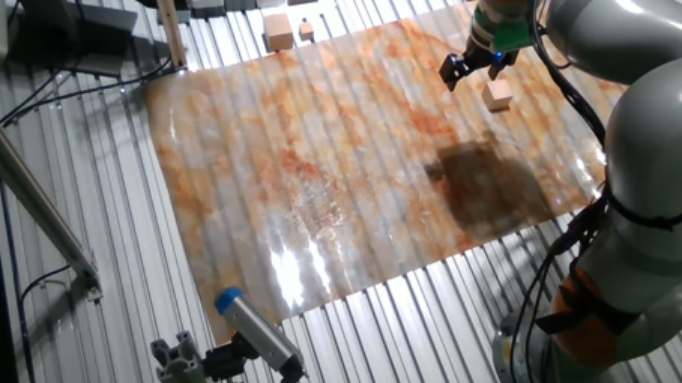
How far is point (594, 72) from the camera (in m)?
0.876
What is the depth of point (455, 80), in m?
1.289
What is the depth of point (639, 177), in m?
0.749
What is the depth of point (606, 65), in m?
0.852
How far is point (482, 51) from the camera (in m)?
1.204
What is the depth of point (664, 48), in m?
0.811
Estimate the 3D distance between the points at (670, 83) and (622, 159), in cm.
9.5
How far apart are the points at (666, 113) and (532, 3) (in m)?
0.407
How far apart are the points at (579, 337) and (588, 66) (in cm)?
37.6
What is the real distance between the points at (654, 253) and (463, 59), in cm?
53.2
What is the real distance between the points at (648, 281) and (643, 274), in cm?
1.3
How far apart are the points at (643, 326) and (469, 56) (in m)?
0.551
